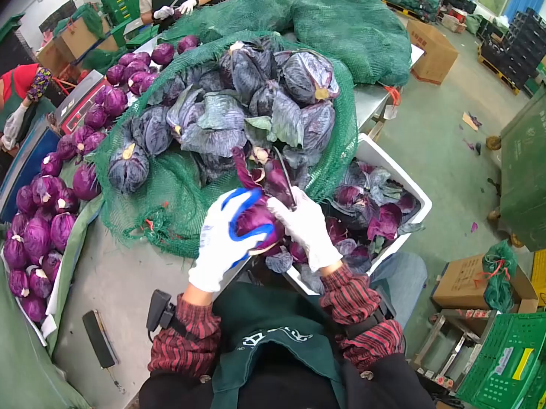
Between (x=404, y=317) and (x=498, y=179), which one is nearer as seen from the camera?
(x=404, y=317)

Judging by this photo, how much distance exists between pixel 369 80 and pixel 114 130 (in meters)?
0.75

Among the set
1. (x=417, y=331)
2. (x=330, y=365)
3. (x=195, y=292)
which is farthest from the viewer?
(x=417, y=331)

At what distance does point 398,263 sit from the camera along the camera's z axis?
529mm

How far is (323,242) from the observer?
0.37 meters

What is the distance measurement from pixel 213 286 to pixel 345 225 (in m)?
0.52

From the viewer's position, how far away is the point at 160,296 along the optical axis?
0.31 meters

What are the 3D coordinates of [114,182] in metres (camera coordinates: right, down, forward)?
(-0.406, -0.062, 0.480)

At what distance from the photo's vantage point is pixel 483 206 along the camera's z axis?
4.260ft

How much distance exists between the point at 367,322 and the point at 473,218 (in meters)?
1.73

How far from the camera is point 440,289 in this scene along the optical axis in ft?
3.44

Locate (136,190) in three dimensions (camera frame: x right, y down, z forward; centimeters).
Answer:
(-38.0, -4.5, 55.4)

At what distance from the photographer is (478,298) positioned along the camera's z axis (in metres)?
0.67

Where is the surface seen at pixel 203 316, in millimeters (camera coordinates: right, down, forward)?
(-112, 175, 319)

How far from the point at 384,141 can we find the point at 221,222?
1614 millimetres

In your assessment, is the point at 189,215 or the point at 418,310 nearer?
the point at 189,215

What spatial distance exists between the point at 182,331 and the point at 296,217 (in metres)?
0.27

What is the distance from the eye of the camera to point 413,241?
128.6 centimetres

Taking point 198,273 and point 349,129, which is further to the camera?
point 349,129

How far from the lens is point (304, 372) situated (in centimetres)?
24.1

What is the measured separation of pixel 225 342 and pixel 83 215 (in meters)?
0.54

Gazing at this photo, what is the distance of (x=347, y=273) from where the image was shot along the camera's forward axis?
0.34 m

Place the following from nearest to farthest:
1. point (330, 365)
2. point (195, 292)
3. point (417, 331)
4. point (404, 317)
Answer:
1. point (330, 365)
2. point (195, 292)
3. point (404, 317)
4. point (417, 331)
